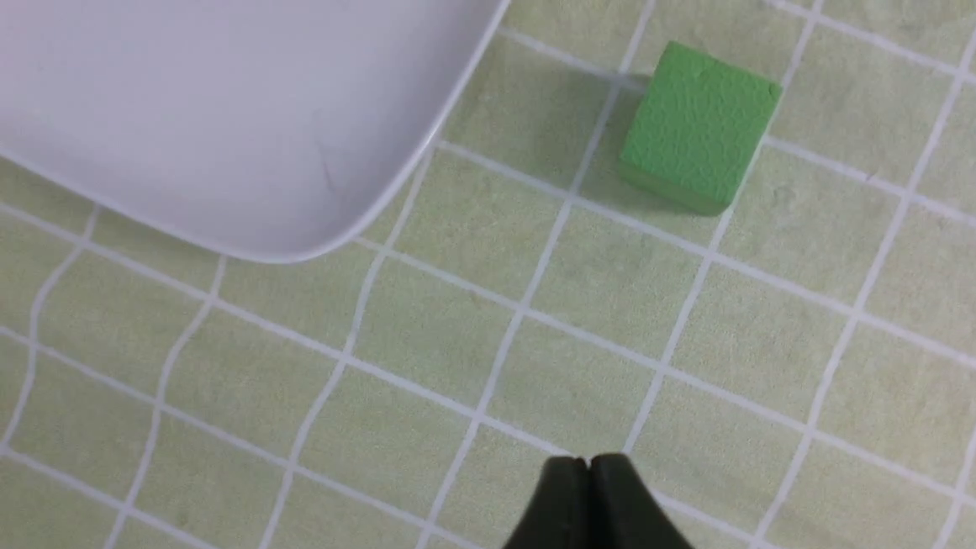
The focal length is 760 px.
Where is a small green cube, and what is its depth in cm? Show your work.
Position in the image: (708, 106)
Edges: (640, 106), (752, 154)
Size in pixels = √((752 − 640)² + (154 − 106)²) = 122 px
Actual size ≈ 3.4 cm
Distance = focal length × actual size ÷ size in pixels = 760 × 3.4 ÷ 122 = 21.2 cm
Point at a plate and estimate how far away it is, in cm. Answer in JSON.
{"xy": [237, 116], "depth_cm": 25.2}
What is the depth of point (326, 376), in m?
0.255
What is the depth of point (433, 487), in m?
0.252
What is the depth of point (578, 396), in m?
0.248
